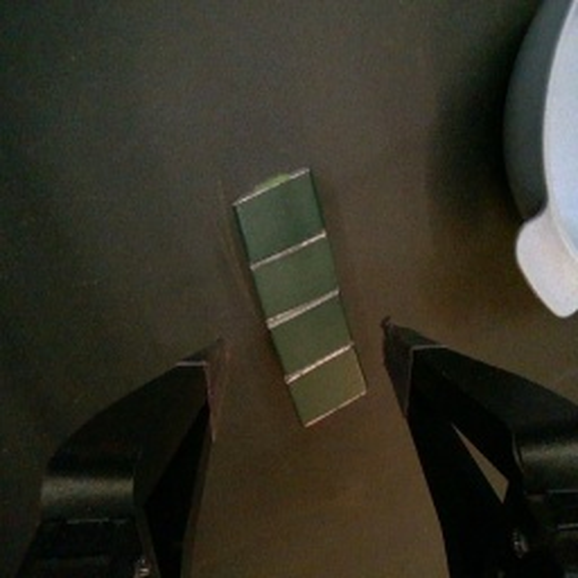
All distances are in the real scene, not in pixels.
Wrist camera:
The spot at pixel (204, 215) is how far from the spot at pixel (427, 107)? A rough figure will do. Spell it out. Answer: Twelve centimetres.
For this image, determine the depth of the spot at pixel (129, 276). A rough figure will do. Spell it out. Answer: Nineteen centimetres.
Need depth of the spot at pixel (355, 278) from the camera. A rough figure will do. Spell it out. Answer: Nineteen centimetres.
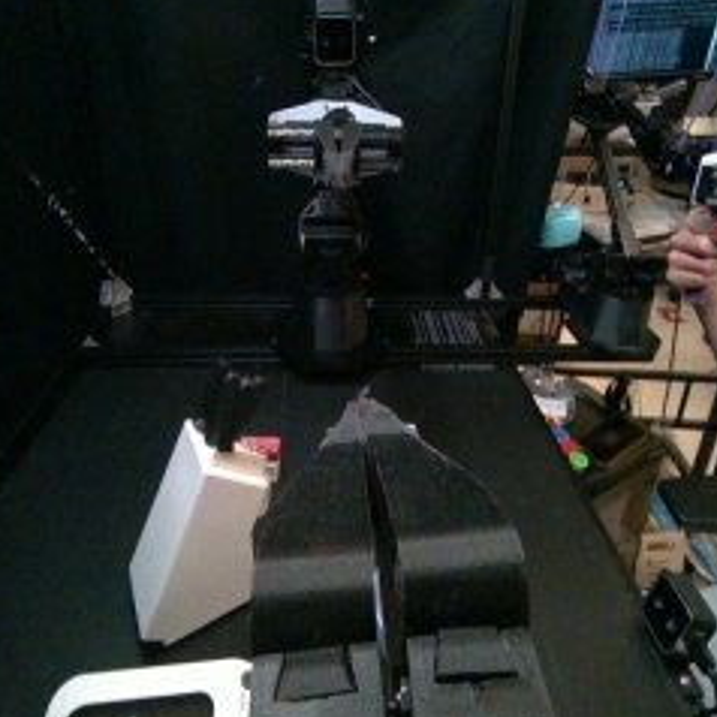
The spot at pixel (625, 709) is how far from the spot at pixel (384, 233)? A rough figure will do. Spell it out. Answer: Sixty-nine centimetres.
For this image, determine the depth of the spot at pixel (625, 709). A rough figure will do. Spell it out. Answer: Thirty-eight centimetres.
Need depth of the spot at pixel (128, 91) from the camera. A rough figure will do. Spell it out. Answer: Eighty-four centimetres.
